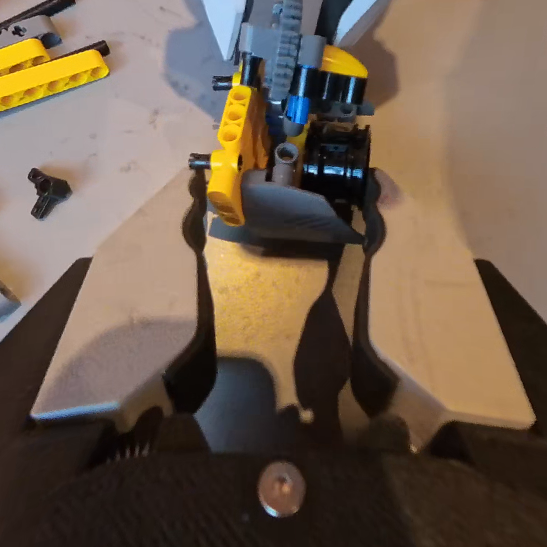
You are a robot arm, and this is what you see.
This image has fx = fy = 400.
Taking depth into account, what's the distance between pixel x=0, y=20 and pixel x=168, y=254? The vector from pixel x=0, y=20 to pixel x=168, y=254 has a length of 137 mm.
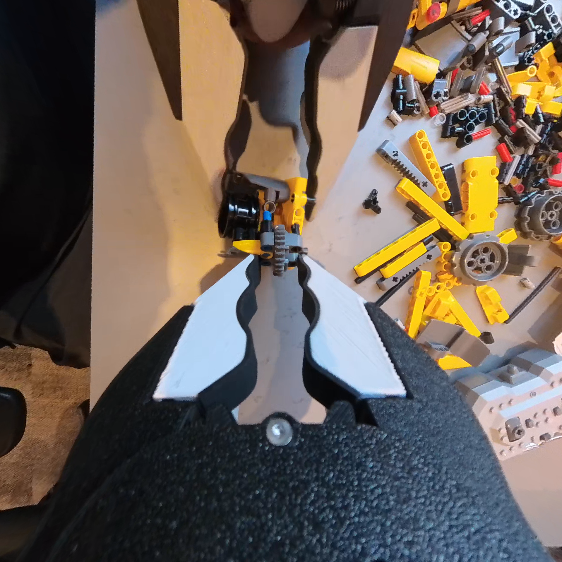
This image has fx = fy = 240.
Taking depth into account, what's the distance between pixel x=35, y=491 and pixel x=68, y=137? The vector from pixel x=35, y=491 to pixel x=68, y=137 has a length of 1370 mm.
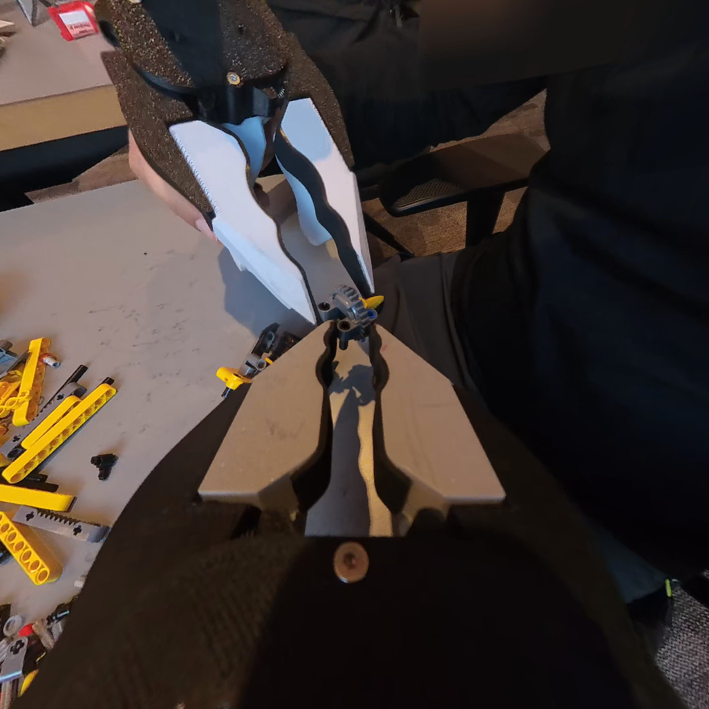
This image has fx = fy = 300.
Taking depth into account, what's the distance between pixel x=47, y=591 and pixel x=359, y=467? The vector from pixel x=47, y=591 to pixel x=359, y=467 has a length of 179 mm.
